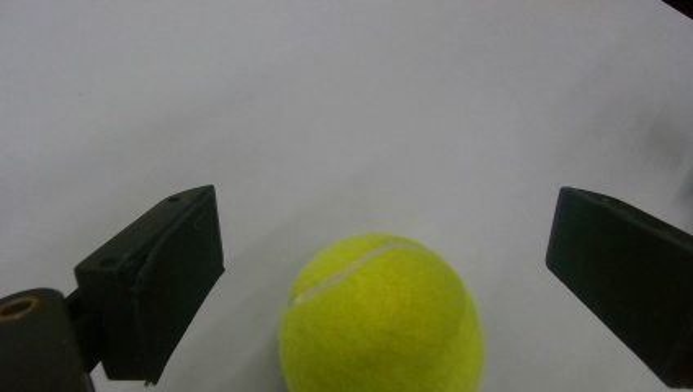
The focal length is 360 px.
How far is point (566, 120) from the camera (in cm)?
24.2
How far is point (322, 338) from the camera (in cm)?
9.5
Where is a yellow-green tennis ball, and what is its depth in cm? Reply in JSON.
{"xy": [381, 330], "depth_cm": 9.1}
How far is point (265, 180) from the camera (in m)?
0.177
